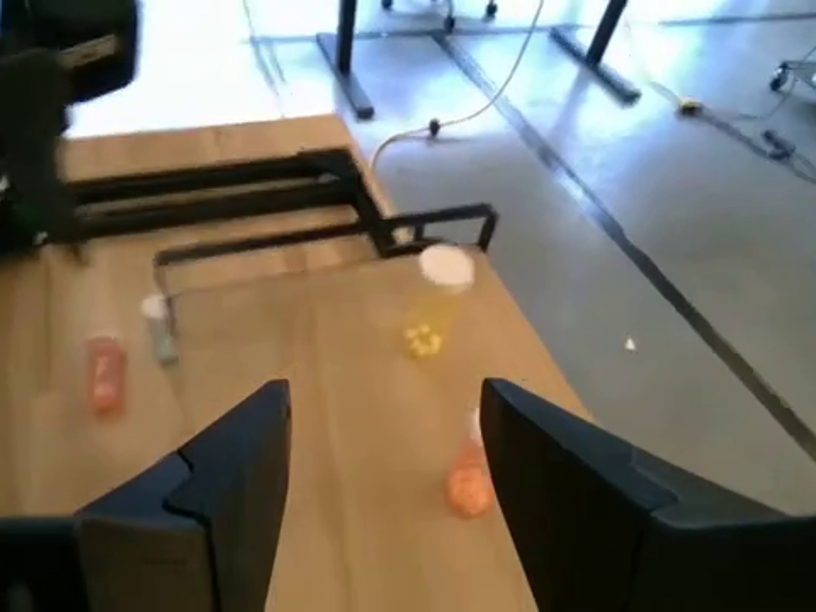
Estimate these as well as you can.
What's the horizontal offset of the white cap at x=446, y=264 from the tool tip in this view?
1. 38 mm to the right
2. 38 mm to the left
1
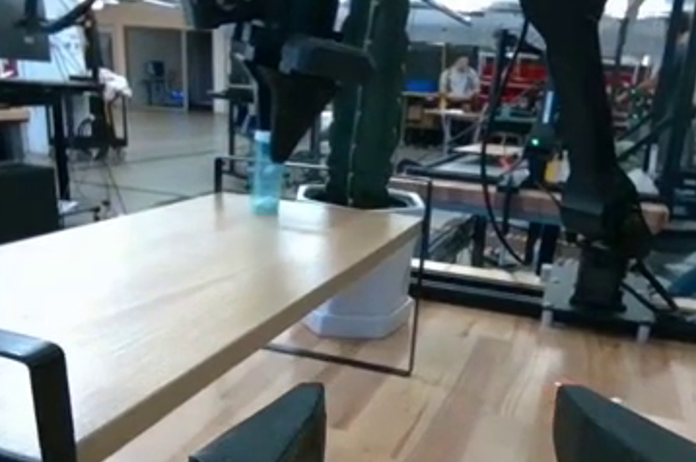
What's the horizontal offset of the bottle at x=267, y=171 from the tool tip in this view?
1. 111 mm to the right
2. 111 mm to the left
2
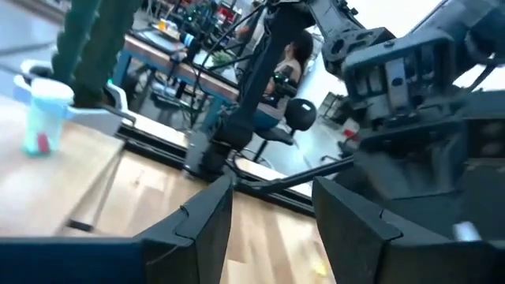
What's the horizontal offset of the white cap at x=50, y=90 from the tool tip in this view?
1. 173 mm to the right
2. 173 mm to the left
2
